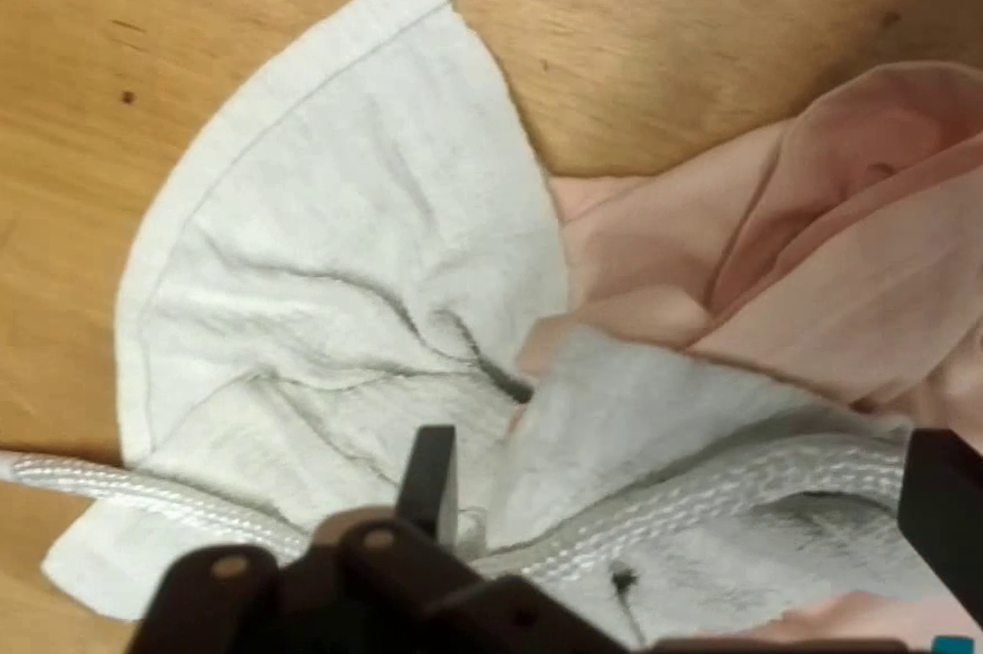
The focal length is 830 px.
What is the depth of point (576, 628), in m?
0.090
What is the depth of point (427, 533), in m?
0.125
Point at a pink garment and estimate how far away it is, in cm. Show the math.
Position in the image: (842, 259)
Opposite edges: (832, 397), (913, 64)
Apparent size = sqrt((913 - 832)^2 + (397 - 64)^2) = 343 px
Physical size: about 8.8 cm
Distance from the camera = focal length * physical size / apparent size = 830 * 8.8 / 343 = 21.3 cm
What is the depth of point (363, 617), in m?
0.111
